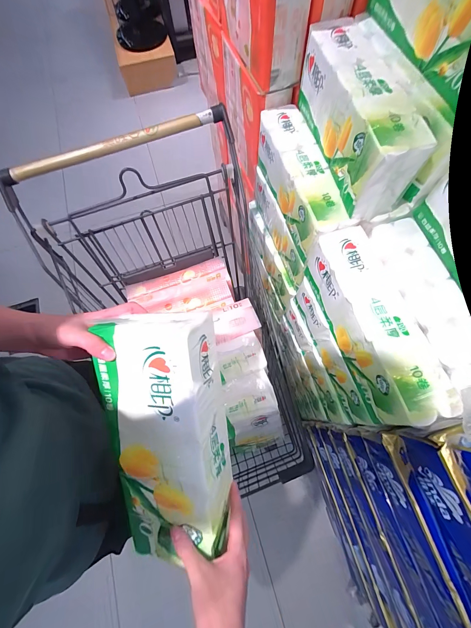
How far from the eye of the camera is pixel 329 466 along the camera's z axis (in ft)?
2.811

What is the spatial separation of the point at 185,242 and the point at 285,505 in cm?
114.5

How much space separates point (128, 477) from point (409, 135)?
0.637 m

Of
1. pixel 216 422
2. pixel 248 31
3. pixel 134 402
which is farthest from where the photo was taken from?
pixel 248 31

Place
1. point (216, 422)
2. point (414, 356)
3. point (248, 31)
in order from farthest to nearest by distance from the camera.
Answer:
point (248, 31), point (414, 356), point (216, 422)

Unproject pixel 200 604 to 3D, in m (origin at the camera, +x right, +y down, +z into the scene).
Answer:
(-0.039, 0.323, 0.305)

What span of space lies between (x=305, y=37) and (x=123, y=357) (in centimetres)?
66.9

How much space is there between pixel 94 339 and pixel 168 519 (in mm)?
263

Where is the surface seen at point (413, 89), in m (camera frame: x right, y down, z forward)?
(0.285, -0.360, 0.439)

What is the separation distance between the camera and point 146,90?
7.249 ft

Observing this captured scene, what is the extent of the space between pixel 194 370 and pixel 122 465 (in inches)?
7.28

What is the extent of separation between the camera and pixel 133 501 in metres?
0.382

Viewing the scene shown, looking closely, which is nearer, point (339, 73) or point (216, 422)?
point (216, 422)

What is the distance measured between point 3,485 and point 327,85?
733mm

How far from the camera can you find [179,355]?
0.305 meters

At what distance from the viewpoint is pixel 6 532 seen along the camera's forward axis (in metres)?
0.237

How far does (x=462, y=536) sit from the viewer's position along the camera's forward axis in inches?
14.50

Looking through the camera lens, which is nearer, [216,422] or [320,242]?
[216,422]

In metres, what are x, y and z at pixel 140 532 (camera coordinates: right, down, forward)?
(-0.137, 0.315, 0.394)

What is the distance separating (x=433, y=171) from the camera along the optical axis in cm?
45.7

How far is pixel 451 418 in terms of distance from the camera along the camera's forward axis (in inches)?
15.45

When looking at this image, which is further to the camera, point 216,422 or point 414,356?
point 414,356

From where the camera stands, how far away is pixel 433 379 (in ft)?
1.363
